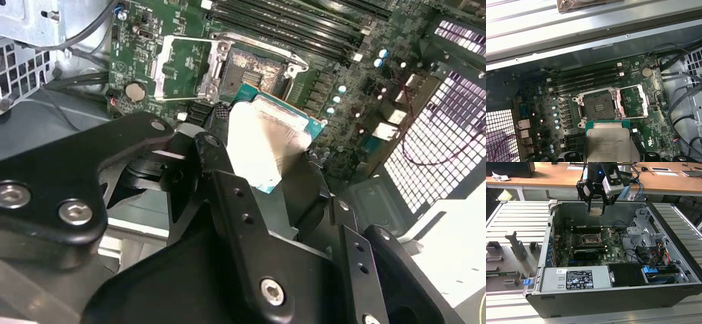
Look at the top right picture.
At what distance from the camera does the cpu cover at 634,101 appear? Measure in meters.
Somewhere near 0.330 m.
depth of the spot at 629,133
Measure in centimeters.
About 15.5 cm.
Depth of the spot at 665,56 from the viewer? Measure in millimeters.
About 350 mm.
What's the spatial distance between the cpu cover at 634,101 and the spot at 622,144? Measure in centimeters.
~18.7 cm
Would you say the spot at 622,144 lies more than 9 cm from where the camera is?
Yes
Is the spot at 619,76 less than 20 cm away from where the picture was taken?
No
